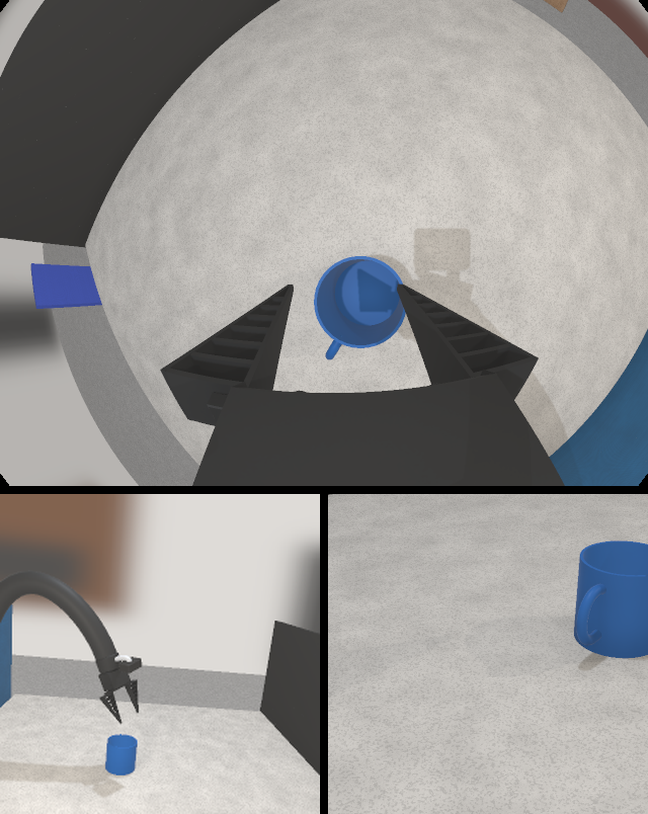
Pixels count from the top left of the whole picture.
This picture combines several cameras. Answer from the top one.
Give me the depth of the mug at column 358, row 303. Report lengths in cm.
30.6cm from the camera.
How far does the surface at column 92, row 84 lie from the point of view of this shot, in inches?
11.0in.
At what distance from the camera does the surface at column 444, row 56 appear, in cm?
Estimated at 30.4cm.
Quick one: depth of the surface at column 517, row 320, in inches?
That's 9.9in.
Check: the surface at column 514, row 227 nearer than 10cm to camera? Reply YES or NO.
NO
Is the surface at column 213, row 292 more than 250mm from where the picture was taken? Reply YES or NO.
YES
